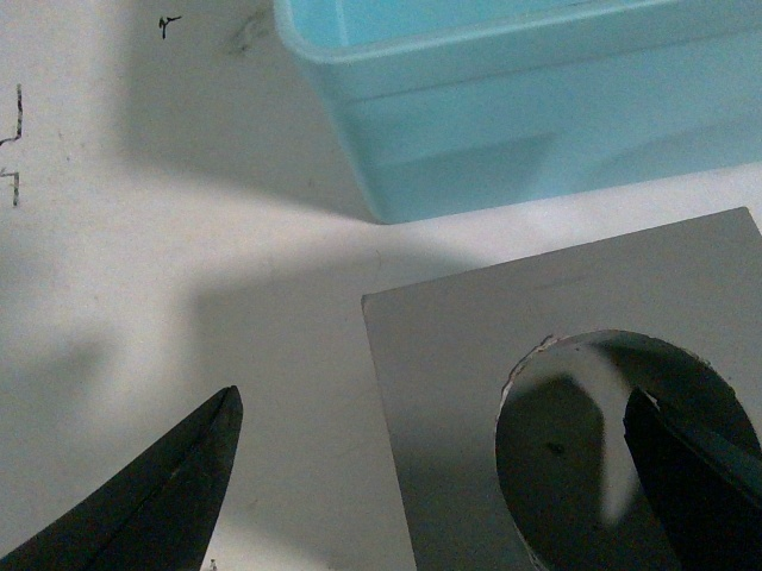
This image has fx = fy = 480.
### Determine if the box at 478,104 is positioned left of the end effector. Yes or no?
No.

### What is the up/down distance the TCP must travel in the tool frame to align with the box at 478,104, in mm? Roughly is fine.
Up: 51 millimeters.

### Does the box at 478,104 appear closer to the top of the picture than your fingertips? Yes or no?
Yes.

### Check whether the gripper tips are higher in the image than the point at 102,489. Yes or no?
Yes.

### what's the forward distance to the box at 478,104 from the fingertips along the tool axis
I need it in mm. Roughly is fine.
Roughly 51 millimeters.

